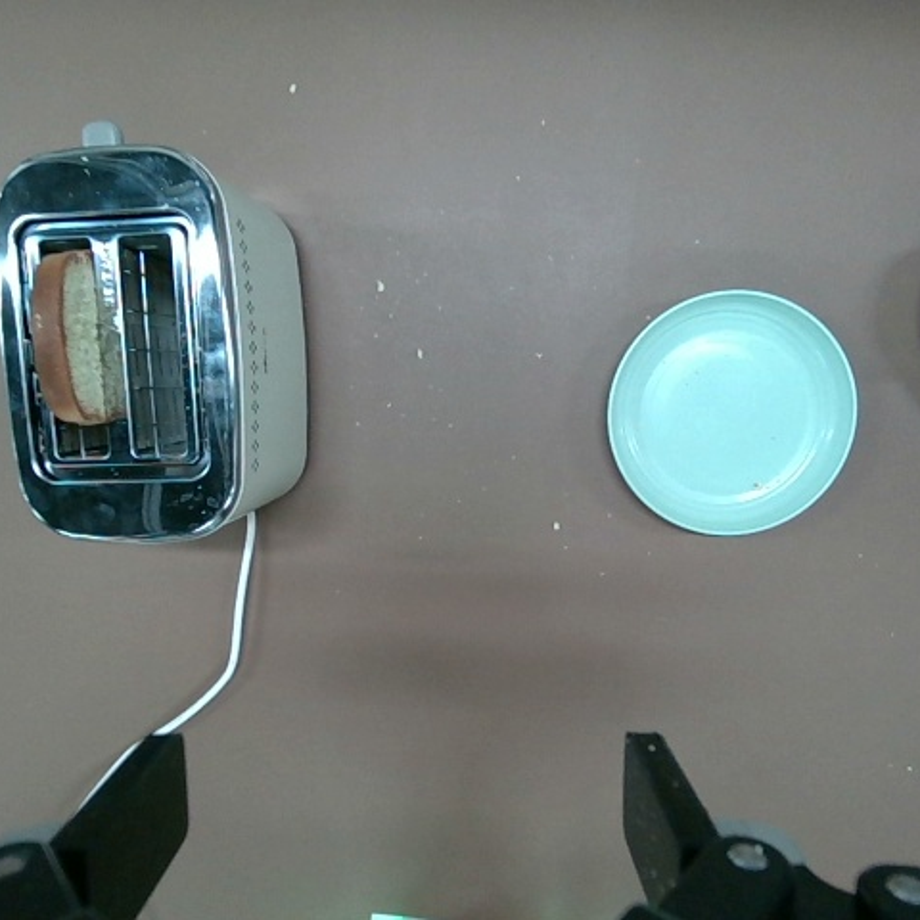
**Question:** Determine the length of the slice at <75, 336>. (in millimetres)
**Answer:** 101

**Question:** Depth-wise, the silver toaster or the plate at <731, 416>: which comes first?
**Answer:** silver toaster

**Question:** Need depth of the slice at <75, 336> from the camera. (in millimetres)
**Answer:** 428

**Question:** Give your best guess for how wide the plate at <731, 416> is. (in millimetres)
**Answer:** 196

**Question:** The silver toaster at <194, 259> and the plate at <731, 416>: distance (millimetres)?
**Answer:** 426

